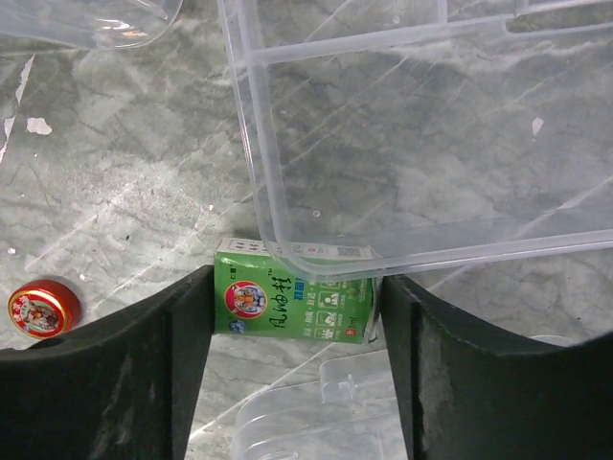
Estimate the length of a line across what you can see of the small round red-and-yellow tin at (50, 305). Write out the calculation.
Physical size ≈ 2.6 cm
Endpoints: (15, 323), (74, 294)
Size in the image = √((74 − 15)² + (323 − 294)²) = 66 px
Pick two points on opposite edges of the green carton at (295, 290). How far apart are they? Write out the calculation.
Physical size ≈ 5.7 cm
Endpoints: (214, 284), (374, 296)
Size in the image = √((374 − 214)² + (296 − 284)²) = 160 px
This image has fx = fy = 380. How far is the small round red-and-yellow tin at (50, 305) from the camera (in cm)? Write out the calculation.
Depth = focal length × physical size ÷ size in the image = 380 × 2.6 ÷ 66 = 15.0 cm
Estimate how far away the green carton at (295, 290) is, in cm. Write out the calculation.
Depth = focal length × physical size ÷ size in the image = 380 × 5.7 ÷ 160 = 13.5 cm
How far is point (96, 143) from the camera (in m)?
0.14
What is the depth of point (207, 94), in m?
0.13
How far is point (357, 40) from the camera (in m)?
0.12
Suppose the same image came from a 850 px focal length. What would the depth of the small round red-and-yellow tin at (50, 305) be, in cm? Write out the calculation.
Depth = focal length × physical size ÷ size in the image = 850 × 2.6 ÷ 66 = 33.5 cm
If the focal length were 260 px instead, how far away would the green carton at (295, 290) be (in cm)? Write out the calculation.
Depth = focal length × physical size ÷ size in the image = 260 × 5.7 ÷ 160 = 9.3 cm
